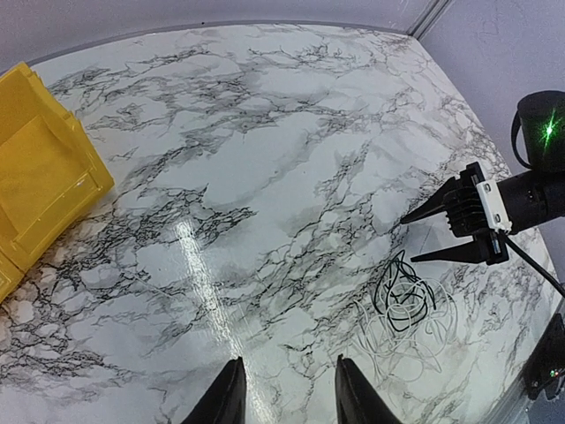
[request] Tell me the distance between the camera and pixel 76,230. No need to be exact.
[reply] 9 inches
[request] Say whether pixel 173,130 is located less than 9 inches from the camera that shot this. (Y/N)
[reply] N
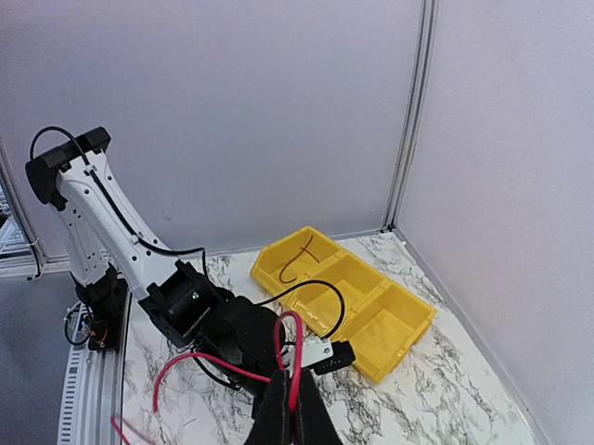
[request] Tell me the distance between the camera and pixel 561,131. No need to be exact.
[reply] 15 inches
[request] Say whether pixel 202,306 is located less than 9 inches from the camera that shot this. (Y/N)
[reply] N
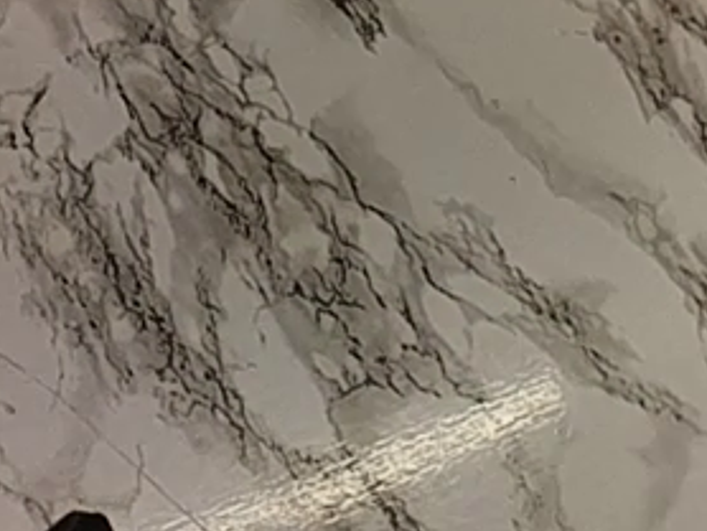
[request] Tell me the distance between the camera and pixel 217,506. No need to be exact.
[reply] 11 inches
[request] Say whether pixel 382,273 is located less than 28 inches from the camera that shot this. (Y/N)
[reply] Y
